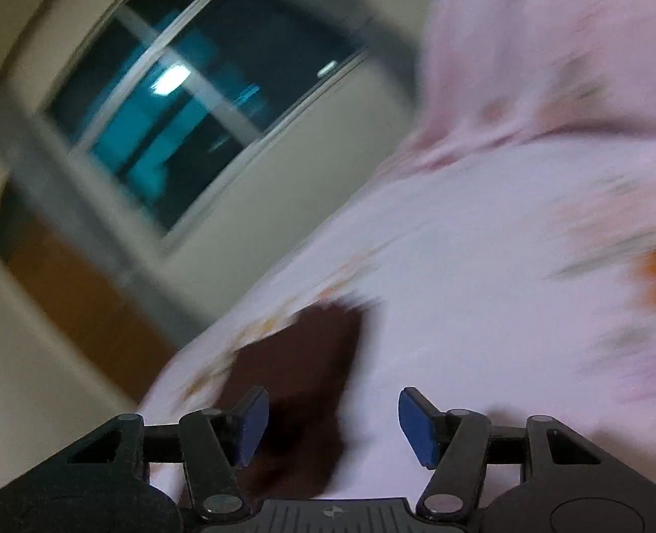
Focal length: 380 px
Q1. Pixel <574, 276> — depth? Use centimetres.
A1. 20.1 cm

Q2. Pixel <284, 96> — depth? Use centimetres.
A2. 177.7 cm

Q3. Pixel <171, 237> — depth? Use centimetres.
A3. 198.6 cm

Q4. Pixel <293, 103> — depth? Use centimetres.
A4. 178.5 cm

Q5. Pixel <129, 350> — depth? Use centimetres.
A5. 219.8 cm

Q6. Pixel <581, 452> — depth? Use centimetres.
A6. 6.1 cm

